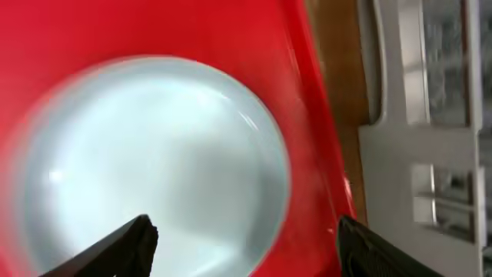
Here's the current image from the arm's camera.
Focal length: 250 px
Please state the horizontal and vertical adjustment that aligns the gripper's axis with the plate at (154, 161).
left 0.065 m / down 0.020 m
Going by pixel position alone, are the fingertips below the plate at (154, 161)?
yes
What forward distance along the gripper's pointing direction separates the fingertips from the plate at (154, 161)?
0.081 m
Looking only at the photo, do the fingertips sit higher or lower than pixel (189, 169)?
lower
